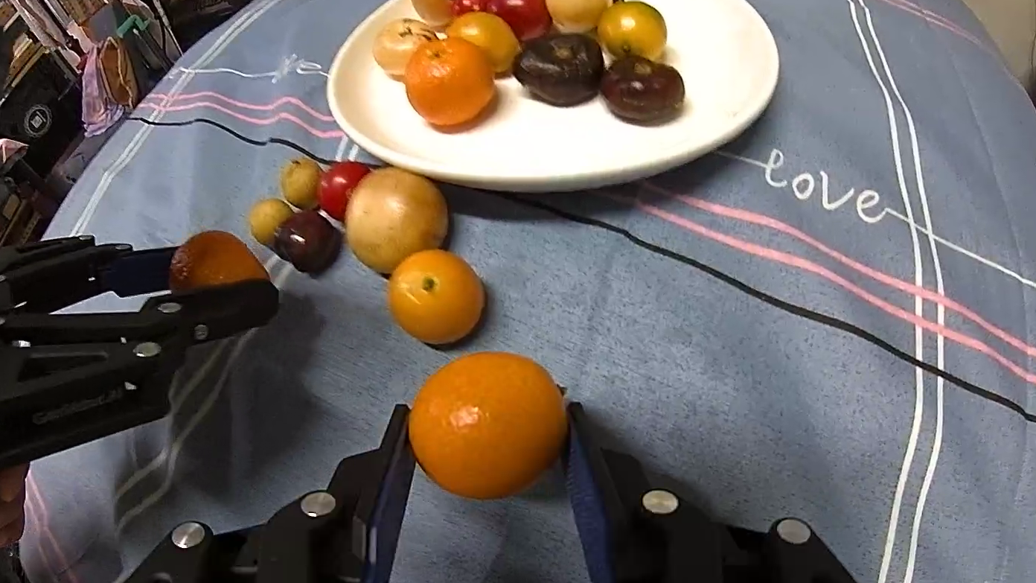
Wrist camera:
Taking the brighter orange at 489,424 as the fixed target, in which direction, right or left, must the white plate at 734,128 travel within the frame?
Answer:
Left
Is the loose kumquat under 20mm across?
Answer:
No
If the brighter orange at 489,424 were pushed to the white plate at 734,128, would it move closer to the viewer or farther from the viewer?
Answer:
Farther
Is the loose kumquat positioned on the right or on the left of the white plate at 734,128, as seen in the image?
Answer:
Left
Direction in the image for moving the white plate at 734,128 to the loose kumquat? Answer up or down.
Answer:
Down
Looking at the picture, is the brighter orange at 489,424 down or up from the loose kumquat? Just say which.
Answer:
Down
